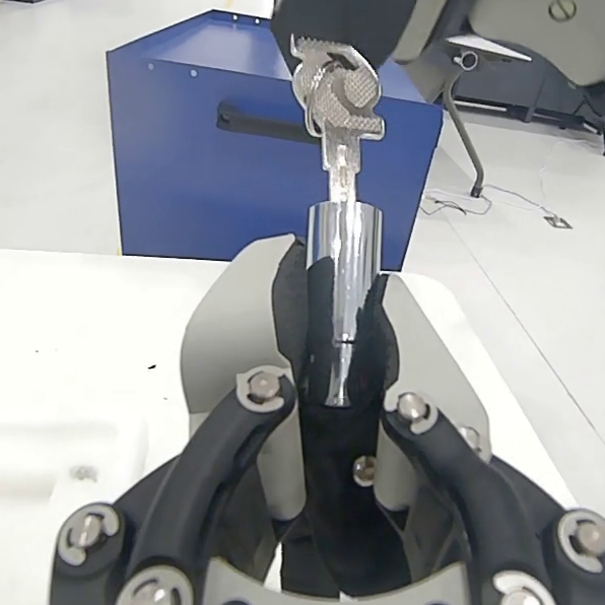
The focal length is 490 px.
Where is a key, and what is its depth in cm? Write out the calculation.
Pixel: (338, 87)
Edge pixels: (306, 125), (375, 103)
Apparent size = sqrt((375 - 306)^2 + (125 - 103)^2) = 72 px
True size: about 2.0 cm
Depth = focal length * true size / apparent size = 490 * 2.0 / 72 = 13.6 cm
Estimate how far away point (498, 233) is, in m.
2.351
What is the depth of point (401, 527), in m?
0.092
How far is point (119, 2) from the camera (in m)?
5.511
